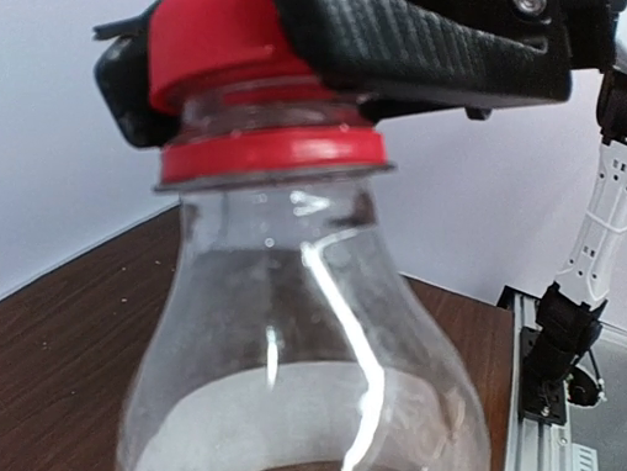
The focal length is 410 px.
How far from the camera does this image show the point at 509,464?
1.222 feet

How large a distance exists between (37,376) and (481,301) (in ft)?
2.225

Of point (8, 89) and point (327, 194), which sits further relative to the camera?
point (8, 89)

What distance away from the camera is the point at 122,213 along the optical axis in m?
0.746

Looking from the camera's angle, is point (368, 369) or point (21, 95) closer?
point (368, 369)

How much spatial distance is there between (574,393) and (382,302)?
0.589 metres

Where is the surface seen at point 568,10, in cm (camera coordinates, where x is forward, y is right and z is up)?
(7.0, 5.5, 5.0)

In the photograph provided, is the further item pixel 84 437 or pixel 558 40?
pixel 84 437

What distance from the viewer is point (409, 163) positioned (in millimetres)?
706

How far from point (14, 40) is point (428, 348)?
647 millimetres

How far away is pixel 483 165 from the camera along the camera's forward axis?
2.158 ft

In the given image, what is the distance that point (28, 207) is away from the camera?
0.541m

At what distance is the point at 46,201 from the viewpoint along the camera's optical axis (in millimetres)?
570

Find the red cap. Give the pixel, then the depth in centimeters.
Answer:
(218,31), 4.5 centimeters

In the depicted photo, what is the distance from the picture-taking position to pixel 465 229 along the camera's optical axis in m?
0.709

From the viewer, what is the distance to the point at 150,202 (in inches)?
32.12

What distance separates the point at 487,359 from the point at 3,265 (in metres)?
0.737

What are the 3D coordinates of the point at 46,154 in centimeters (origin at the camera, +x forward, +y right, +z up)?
(54.9, -41.6, 13.2)
